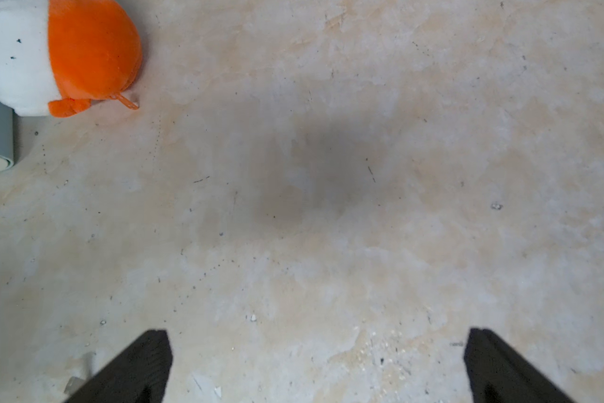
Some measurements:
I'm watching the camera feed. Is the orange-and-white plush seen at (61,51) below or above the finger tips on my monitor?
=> Above.
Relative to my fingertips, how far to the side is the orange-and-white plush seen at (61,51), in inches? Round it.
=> Left 6 inches.
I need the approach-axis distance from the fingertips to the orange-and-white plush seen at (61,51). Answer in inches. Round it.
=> 6 inches.
